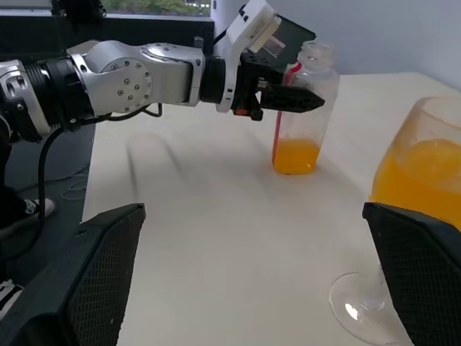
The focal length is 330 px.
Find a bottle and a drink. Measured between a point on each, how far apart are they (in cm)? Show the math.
Bottle: at (301, 131), depth ≈ 39.0 cm
Drink: at (296, 155), depth ≈ 40.8 cm
Gap in the image plane ≈ 2.6 cm
Depth gap = 40.8 - 39.0 = 1.8 cm
Distance = √(gap in the image plane² + depth gap²) = √(2.6² + 1.8²) = 3.2 cm
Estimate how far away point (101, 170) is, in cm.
41.0
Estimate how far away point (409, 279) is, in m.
0.08
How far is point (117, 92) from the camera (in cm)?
32.1
